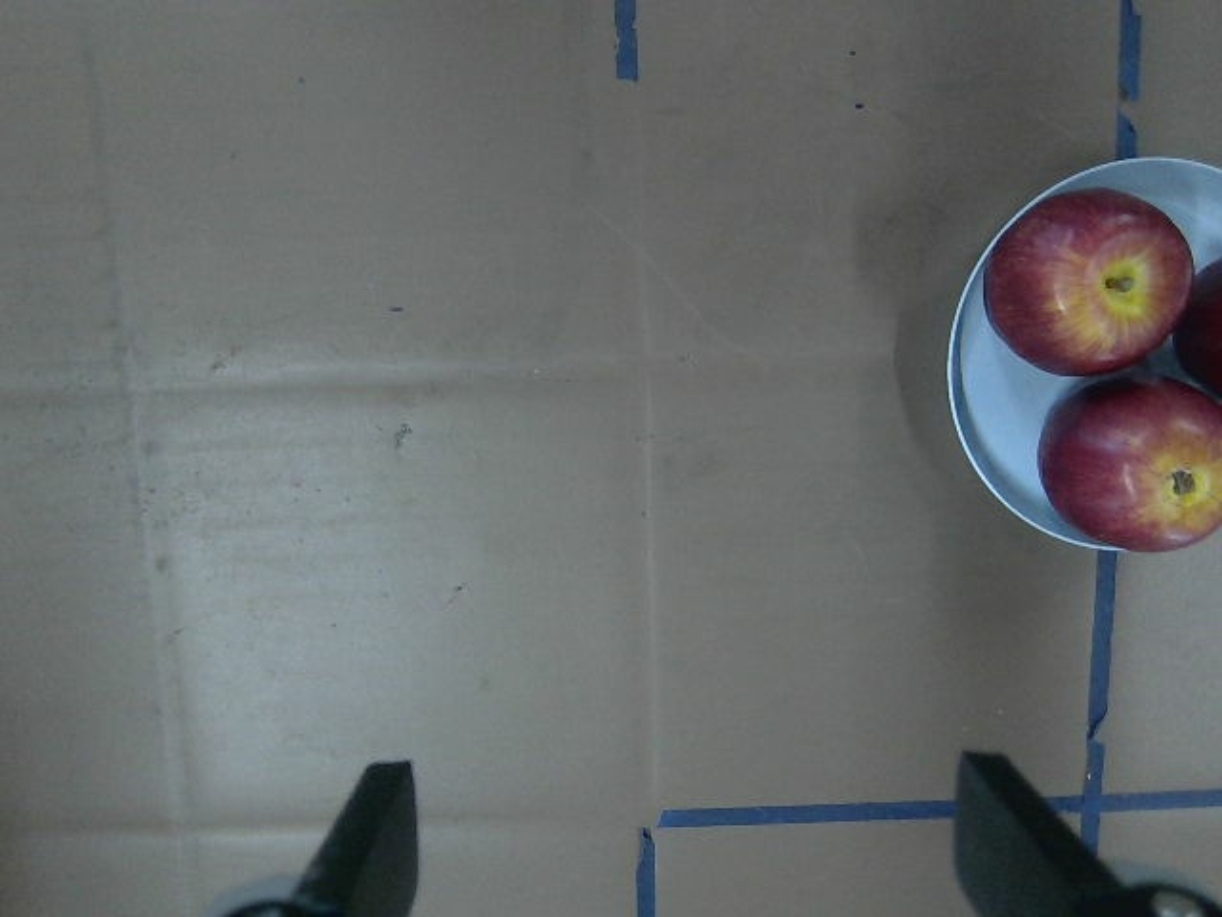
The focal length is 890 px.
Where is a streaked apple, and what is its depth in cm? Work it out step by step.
Location: (1089, 276)
Edge pixels: (1089, 190), (1089, 373)
Apparent span = 373 − 190 = 183 px
Actual span ≈ 7.5 cm
Distance from the camera = focal length × actual span ÷ apparent span = 890 × 7.5 ÷ 183 = 36.5 cm
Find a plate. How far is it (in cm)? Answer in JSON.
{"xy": [1003, 396], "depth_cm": 41.8}
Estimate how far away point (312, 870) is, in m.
0.114
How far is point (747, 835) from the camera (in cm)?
46.4
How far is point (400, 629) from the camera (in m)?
0.446
